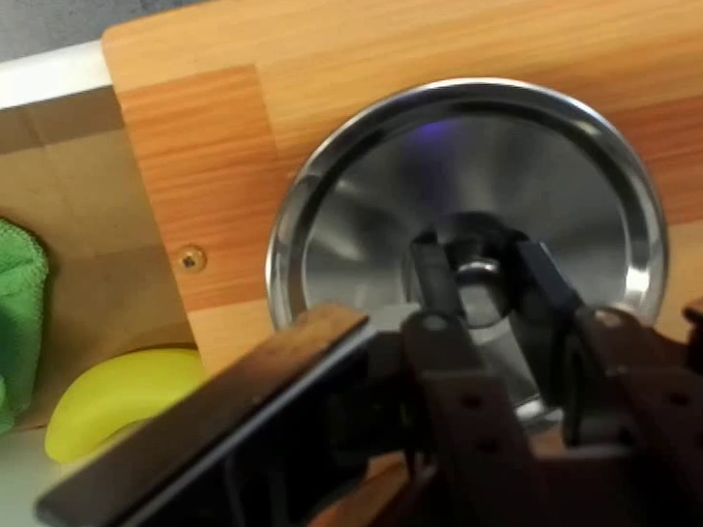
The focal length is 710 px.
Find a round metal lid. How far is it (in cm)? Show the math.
Location: (495, 148)
Endpoints: (281, 204), (658, 198)
Apparent size = √((658 − 281)² + (204 − 198)²) = 377 px
Real size ≈ 9.0 cm
Distance from the camera = focal length × real size ÷ apparent size = 710 × 9.0 ÷ 377 = 16.9 cm
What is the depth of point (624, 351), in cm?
11.1
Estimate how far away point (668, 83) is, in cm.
16.6
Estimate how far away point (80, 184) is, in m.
0.278
